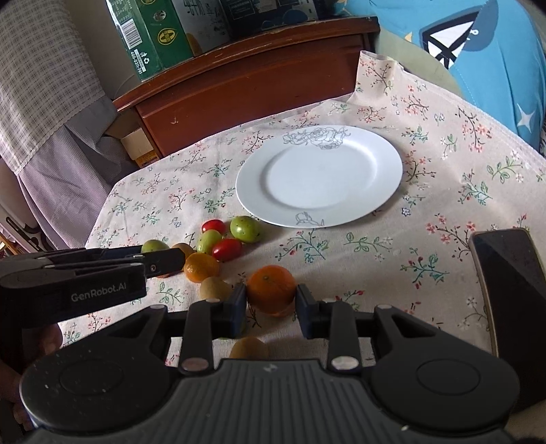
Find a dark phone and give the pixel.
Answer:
(509, 290)

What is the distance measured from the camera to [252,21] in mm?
490

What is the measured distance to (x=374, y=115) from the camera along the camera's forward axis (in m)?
0.368

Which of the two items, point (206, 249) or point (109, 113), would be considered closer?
point (206, 249)

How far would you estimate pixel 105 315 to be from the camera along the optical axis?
242 mm

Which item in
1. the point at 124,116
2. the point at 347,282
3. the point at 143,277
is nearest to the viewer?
the point at 143,277

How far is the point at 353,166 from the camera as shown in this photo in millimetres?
296

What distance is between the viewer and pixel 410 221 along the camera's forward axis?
220 mm

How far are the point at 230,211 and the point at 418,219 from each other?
21.3 centimetres

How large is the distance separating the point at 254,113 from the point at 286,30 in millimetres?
168

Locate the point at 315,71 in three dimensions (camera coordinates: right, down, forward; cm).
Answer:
(7.4, -26.2, 38.5)

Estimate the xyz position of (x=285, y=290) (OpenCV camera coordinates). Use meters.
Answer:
(0.007, 0.037, 0.134)

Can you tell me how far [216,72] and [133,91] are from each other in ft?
0.501

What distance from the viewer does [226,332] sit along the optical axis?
0.092 m

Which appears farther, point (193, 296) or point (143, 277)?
point (193, 296)

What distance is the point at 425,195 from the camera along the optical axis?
0.228 meters

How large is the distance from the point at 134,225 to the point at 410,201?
0.374 metres

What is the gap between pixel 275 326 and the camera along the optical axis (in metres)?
0.191

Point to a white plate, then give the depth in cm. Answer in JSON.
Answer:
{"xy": [375, 163], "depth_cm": 28.3}
